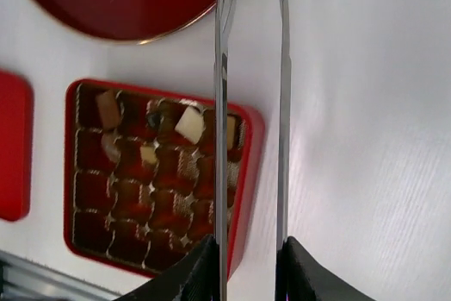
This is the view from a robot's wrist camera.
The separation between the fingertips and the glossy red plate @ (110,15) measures 314 mm.
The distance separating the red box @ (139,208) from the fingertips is 247 mm.
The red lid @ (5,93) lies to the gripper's left.
